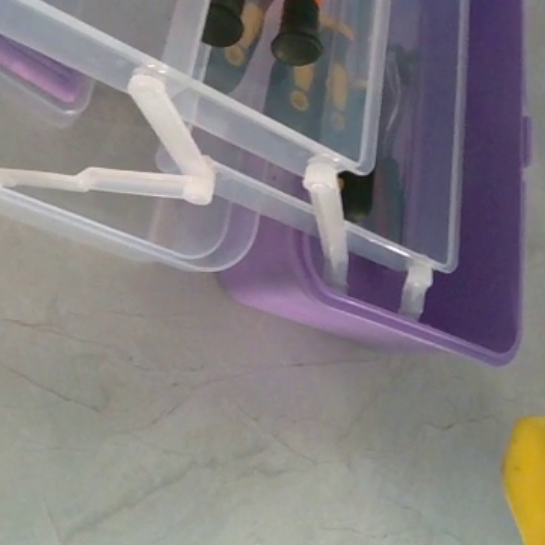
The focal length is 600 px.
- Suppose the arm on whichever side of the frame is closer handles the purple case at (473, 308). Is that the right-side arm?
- yes
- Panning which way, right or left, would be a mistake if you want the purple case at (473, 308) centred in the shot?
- left
